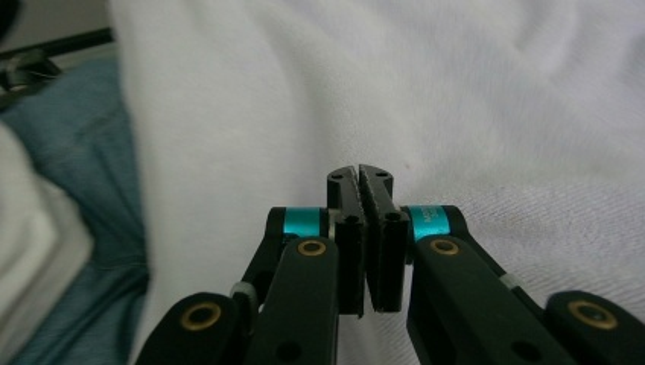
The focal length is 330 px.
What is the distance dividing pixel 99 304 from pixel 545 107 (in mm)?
314

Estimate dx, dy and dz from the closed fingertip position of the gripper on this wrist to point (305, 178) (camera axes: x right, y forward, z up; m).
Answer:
(-0.016, 0.029, 0.008)

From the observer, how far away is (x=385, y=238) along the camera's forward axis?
81 millimetres

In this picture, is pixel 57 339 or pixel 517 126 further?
pixel 57 339

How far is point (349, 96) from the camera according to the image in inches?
6.47

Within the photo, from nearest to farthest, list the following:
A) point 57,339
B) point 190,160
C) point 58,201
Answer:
point 190,160, point 57,339, point 58,201

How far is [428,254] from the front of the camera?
0.229 feet

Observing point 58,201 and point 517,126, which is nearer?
point 517,126

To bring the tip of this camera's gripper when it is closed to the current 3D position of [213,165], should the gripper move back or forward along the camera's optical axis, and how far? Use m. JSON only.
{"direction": "forward", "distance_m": 0.037}

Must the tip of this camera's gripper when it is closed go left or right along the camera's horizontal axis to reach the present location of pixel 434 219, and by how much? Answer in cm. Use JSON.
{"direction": "right", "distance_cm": 1.9}

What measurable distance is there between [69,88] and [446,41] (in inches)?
12.88

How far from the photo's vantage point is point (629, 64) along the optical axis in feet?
0.584

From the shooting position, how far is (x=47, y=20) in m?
1.204

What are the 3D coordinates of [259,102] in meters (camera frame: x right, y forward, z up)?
(-0.032, 0.170, 0.041)

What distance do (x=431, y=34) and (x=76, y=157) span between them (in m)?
0.295

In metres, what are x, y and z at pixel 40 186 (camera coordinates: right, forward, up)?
(-0.210, 0.245, -0.003)

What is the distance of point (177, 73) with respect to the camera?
0.187 m

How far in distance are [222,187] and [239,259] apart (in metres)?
0.036

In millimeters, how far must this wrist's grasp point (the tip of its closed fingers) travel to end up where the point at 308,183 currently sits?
32

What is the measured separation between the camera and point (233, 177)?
0.144m

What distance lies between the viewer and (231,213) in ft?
0.433

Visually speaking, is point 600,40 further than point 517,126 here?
Yes

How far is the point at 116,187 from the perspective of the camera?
0.949ft

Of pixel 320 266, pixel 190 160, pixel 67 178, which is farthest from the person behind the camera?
pixel 67 178

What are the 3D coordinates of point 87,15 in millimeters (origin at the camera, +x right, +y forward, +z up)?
(-862, 1206, 611)

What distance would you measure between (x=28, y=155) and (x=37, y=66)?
94.0 centimetres

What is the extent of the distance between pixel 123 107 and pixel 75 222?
4.42 inches
